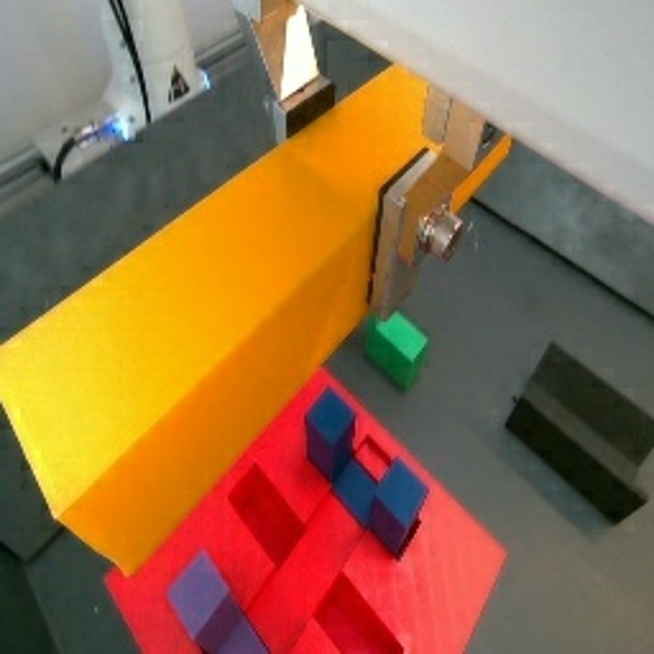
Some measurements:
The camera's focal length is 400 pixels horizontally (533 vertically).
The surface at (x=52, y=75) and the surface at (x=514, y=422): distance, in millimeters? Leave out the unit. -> 878
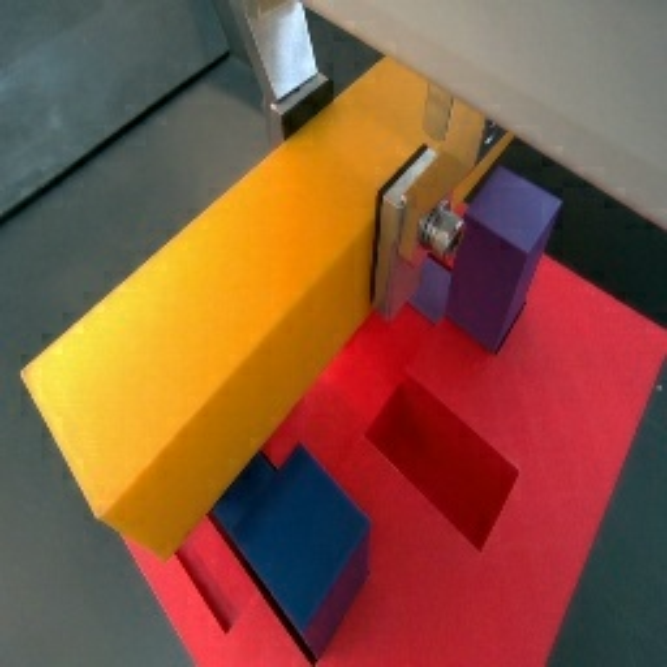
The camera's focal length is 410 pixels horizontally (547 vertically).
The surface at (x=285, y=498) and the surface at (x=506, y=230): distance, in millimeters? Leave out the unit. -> 120
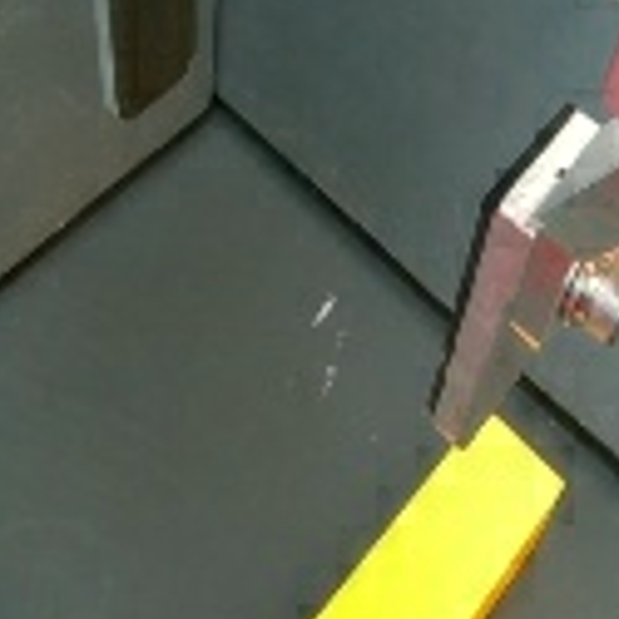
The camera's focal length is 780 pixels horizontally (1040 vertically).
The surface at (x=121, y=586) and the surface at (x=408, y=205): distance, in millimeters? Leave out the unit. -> 191
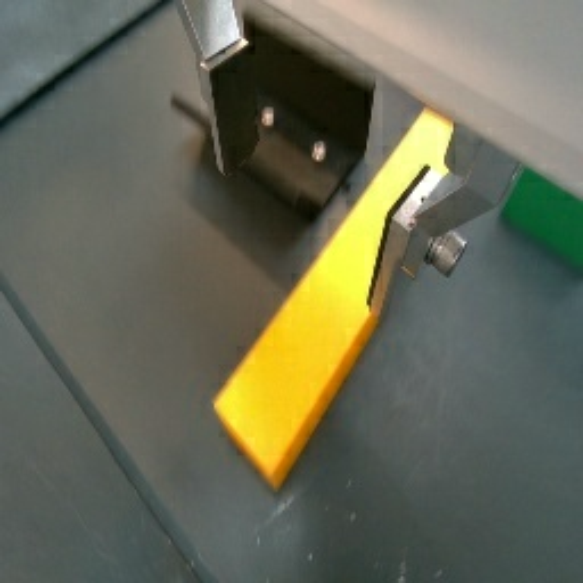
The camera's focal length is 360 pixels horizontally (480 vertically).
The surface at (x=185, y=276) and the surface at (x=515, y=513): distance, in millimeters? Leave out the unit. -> 215
